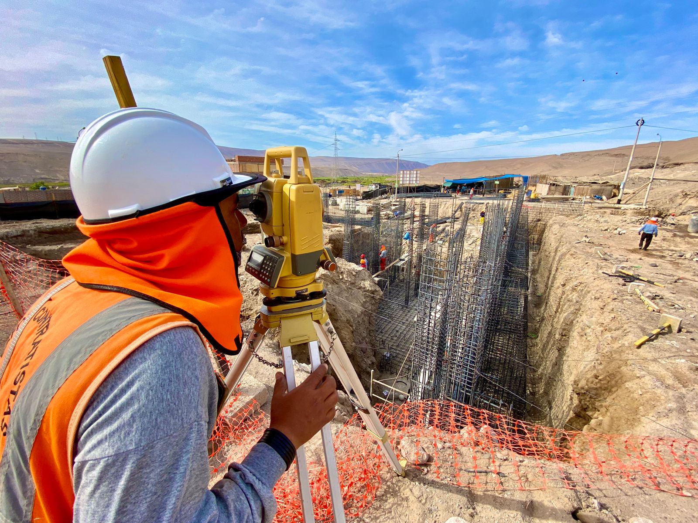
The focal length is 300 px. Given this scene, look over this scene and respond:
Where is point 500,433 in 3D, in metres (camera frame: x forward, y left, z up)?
(3.14, -1.60, -1.83)

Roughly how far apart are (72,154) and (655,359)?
240 inches

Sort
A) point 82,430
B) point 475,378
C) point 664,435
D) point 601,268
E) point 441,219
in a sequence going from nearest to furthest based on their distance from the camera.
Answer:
point 82,430 → point 664,435 → point 475,378 → point 601,268 → point 441,219

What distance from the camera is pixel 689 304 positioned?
18.0 ft

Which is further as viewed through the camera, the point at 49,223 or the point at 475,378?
the point at 49,223

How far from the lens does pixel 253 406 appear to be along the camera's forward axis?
3051 mm

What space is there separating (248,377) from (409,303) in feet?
30.0

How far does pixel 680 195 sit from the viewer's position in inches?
637

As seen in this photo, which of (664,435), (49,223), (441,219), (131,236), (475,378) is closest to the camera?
(131,236)

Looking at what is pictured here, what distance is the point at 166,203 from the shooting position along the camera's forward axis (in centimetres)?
85

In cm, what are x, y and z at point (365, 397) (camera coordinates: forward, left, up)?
(177, -10, -82)

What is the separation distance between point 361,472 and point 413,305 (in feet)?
31.7

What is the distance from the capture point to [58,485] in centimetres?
67

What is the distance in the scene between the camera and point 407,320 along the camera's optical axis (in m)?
10.5

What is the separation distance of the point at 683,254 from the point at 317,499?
40.2 feet

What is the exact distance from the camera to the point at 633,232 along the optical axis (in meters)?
11.4

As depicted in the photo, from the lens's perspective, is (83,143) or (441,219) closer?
(83,143)

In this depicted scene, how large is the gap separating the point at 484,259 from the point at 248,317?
5.96 m

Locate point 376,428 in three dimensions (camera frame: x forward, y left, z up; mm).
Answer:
(1859, -174, -1049)

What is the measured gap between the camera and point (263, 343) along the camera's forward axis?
474 cm

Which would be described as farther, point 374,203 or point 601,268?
point 374,203

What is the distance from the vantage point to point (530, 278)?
1420cm

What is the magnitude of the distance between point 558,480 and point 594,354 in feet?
11.7
